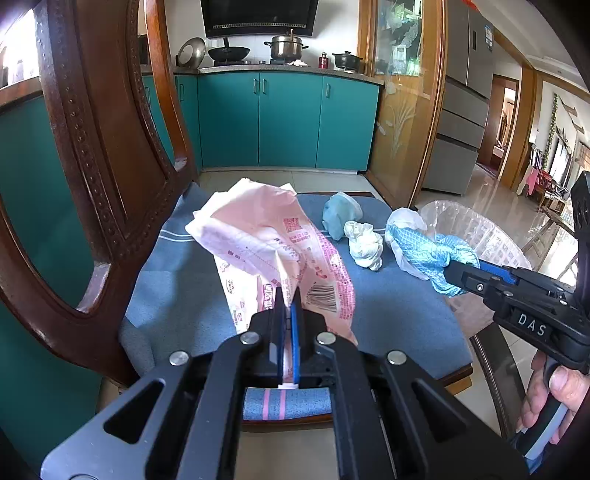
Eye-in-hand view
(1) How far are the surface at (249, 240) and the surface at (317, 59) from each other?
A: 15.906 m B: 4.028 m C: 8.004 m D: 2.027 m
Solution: D
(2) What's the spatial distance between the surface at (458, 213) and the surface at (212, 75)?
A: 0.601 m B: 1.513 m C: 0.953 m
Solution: B
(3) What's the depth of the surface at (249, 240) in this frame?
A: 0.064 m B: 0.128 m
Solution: B
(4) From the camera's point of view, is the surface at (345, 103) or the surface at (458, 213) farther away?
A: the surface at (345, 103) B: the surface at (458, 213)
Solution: A
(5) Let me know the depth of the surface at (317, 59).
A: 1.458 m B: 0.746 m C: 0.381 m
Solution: A
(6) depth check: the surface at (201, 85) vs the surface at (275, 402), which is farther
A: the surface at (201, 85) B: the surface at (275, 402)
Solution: A
